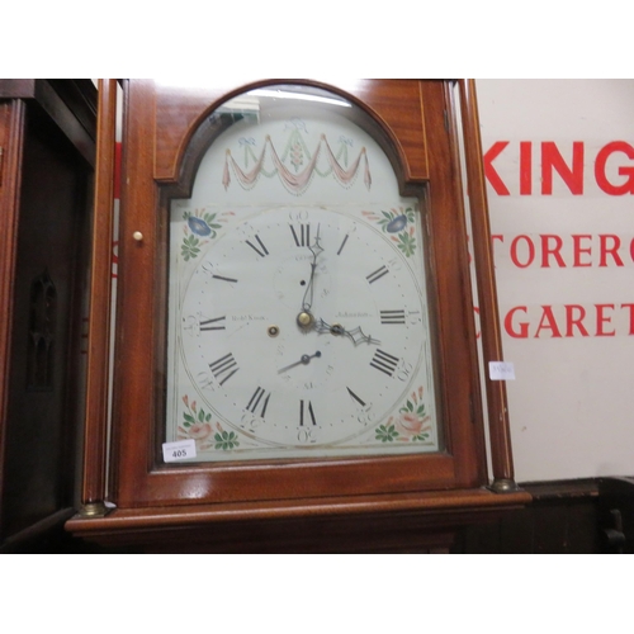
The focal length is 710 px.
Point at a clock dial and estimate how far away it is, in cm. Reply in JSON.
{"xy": [298, 310], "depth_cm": 89.9}
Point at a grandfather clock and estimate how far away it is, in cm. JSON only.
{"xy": [292, 323], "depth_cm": 89.5}
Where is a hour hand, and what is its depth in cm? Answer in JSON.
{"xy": [349, 334], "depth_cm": 90.1}
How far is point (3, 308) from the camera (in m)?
0.83
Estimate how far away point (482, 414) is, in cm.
87.2
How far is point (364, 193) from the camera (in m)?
0.94
